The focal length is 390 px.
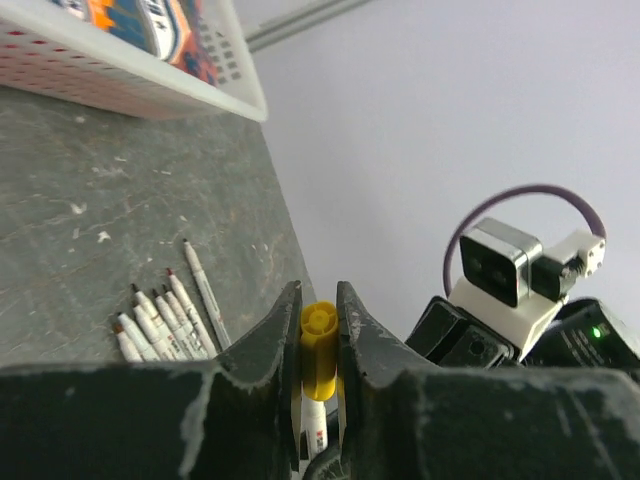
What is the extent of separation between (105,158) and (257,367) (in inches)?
11.12

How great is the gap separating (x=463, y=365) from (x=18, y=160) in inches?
10.83

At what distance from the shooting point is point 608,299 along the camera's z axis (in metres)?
0.695

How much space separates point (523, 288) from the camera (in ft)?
0.714

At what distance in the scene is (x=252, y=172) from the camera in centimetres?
62.1

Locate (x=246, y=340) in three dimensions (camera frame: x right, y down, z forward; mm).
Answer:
(-19, 24, 91)

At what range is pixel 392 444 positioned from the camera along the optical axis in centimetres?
4.3

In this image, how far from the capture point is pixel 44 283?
0.697ft

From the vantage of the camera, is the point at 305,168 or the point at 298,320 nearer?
the point at 298,320

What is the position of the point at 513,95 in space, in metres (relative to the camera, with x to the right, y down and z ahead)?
(0.338, -0.260, 0.700)

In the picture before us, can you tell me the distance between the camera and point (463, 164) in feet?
2.384

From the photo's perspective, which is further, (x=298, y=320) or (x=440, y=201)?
(x=440, y=201)

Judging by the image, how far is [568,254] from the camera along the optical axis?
0.212 meters

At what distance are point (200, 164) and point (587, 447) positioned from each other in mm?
460

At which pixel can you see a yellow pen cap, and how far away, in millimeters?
(318, 345), 113 millimeters

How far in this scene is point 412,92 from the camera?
0.733m

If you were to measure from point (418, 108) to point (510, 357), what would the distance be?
610 mm

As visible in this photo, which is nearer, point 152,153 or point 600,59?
point 152,153
